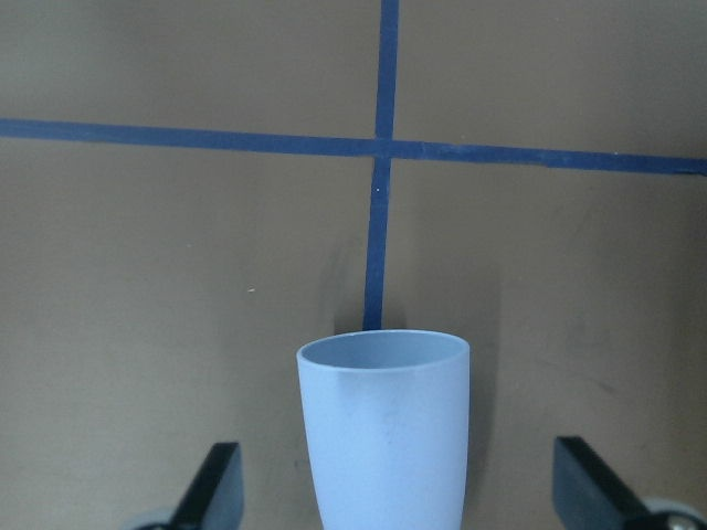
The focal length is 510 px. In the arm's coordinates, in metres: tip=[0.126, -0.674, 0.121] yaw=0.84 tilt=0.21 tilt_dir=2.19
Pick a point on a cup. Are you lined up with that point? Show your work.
Cup: at (386, 431)
Where the gripper would land: (382, 423)
Gap right in the picture: about 0.002 m
Gap up in the picture: about -0.004 m
Picture right, in the arm's axes = (cos(yaw), sin(yaw)) = (cos(0.84), sin(0.84)) = (0.667, 0.745)
Picture up, in the arm's axes = (-sin(yaw), cos(yaw)) = (-0.745, 0.667)
Move = gap right * picture right + gap up * picture up = 0.002 * (0.667, 0.745) + (-0.004) * (-0.745, 0.667) = (0.004, -0.001) m
Goal = tip + move = (0.126, -0.674) + (0.004, -0.001) = (0.130, -0.675) m
Distance to move = sqrt(0.004^2 + (-0.001)^2) = 0.004 m
Lined up (within 0.02 m)? 0.004 < 0.02, so yes
